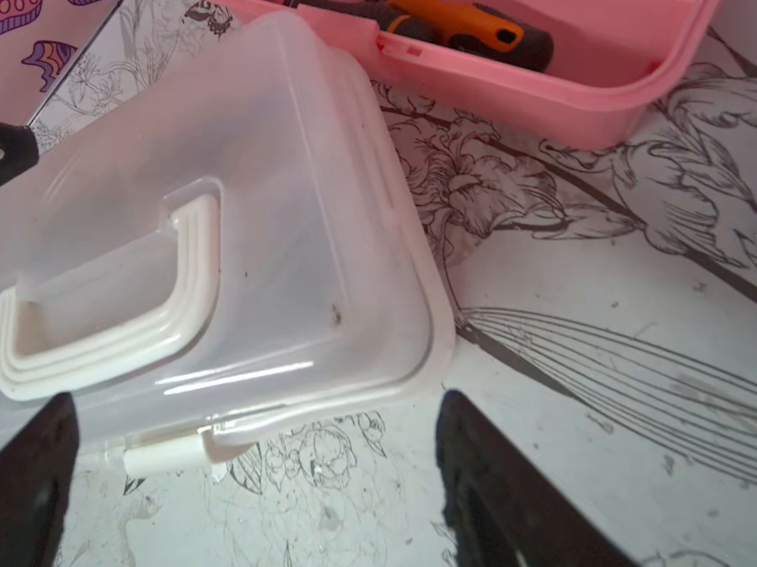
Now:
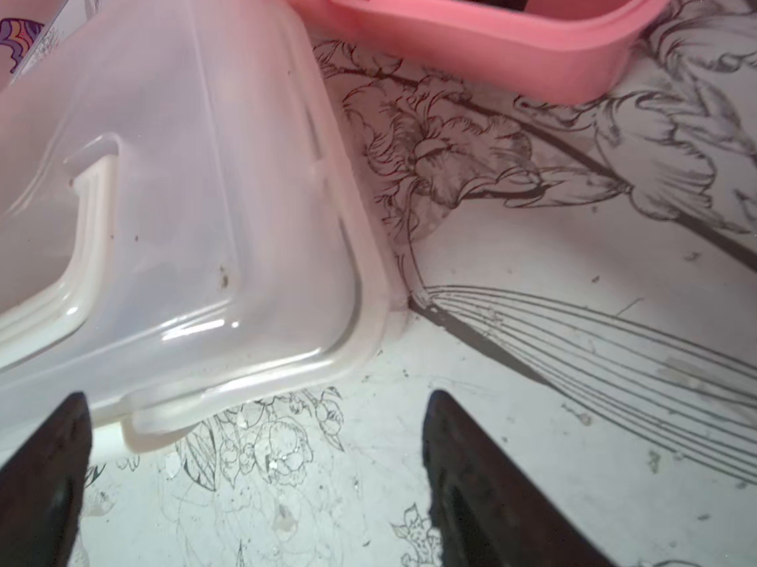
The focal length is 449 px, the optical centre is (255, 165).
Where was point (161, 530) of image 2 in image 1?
[208, 531]
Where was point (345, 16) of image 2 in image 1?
[393, 66]
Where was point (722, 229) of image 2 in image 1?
[725, 263]
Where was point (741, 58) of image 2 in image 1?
[738, 116]
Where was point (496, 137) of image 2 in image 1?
[523, 176]
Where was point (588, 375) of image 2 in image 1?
[610, 389]
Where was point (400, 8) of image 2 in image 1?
[447, 65]
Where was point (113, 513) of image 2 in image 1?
[159, 516]
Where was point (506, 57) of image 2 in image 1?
[538, 109]
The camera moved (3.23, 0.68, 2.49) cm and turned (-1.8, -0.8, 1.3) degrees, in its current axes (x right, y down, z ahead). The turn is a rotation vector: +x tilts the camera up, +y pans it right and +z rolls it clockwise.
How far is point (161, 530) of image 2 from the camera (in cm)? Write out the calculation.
Same point in image 1: (208, 531)
Lens distortion: small, but non-square pixels can throw off triangulation
Depth: about 24.6 cm
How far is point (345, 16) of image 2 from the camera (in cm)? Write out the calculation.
Same point in image 1: (393, 66)
Lens distortion: small, but non-square pixels can throw off triangulation
Depth: about 20.8 cm
